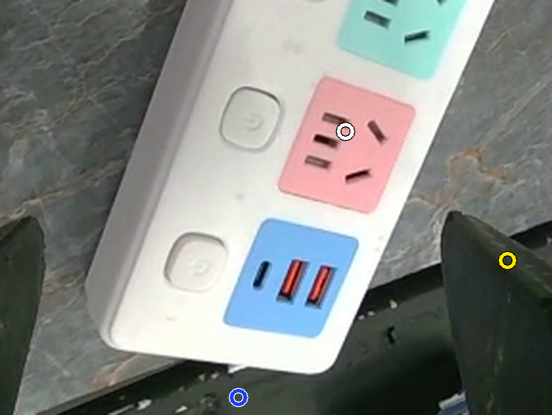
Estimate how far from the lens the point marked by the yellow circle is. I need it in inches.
Roughly 4.6 in.
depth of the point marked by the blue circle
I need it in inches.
Somewhere near 10.6 in.
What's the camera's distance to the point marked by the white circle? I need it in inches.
Somewhere near 8.1 in.
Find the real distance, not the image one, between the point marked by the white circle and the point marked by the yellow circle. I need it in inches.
About 3.8 in.
